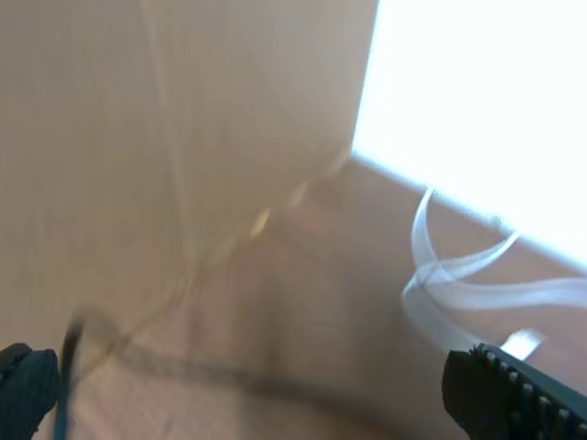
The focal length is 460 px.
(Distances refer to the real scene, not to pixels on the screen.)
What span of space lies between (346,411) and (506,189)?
23.8 cm

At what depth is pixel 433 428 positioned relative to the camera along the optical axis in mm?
292

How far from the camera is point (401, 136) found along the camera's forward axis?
0.445 meters

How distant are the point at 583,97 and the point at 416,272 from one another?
0.171 m

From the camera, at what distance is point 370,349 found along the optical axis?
0.326 m

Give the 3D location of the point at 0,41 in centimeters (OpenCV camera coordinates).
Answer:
(-11.2, -6.8, 16.3)

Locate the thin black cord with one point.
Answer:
(69, 365)

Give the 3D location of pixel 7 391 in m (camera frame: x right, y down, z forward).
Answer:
(-0.055, 0.033, 0.083)

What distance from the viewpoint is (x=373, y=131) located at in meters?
0.462

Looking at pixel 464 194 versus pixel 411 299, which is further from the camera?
pixel 464 194

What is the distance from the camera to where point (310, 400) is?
29.7 cm

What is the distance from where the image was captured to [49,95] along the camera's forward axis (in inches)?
7.48

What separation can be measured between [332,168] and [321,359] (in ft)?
0.667

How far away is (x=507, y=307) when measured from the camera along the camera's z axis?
35.8cm

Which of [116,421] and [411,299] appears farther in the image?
[411,299]

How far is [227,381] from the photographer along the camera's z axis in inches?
11.83

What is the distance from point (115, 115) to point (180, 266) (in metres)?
0.143

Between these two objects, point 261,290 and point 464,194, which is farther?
point 464,194
